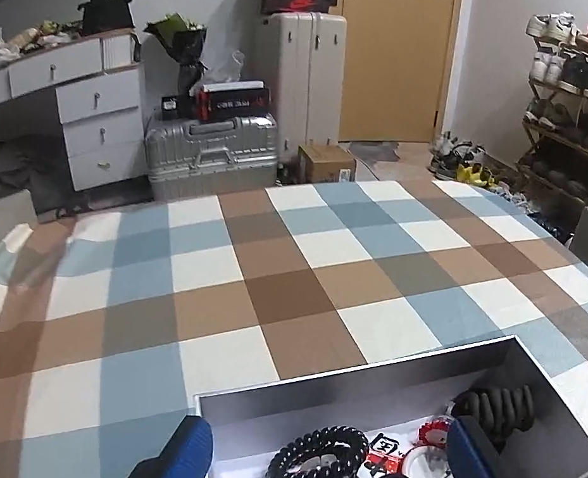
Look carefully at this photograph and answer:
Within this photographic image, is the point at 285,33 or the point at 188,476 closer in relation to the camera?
the point at 188,476

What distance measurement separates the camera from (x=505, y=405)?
0.168 m

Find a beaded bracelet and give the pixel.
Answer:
(319,461)

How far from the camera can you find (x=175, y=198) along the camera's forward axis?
1369 millimetres

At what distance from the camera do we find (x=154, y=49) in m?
1.625

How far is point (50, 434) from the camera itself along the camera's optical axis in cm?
19.8

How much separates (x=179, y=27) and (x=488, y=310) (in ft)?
5.440

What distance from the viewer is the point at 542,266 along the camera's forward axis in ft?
1.254

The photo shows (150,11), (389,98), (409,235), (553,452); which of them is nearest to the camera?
(553,452)

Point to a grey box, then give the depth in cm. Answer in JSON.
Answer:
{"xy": [360, 379], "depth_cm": 17.9}

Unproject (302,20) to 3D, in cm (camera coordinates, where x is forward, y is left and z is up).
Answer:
(137.5, -1.2, 87.7)

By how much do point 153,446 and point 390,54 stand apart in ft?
7.539

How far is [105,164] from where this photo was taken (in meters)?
1.474

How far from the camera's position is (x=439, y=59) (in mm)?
2126

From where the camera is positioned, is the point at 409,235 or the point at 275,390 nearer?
the point at 275,390

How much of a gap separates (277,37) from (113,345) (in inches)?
57.75

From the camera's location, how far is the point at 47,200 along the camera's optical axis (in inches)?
58.87

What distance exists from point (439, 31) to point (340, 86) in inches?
40.35

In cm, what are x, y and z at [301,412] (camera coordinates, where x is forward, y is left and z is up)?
(18.1, -0.3, -8.6)
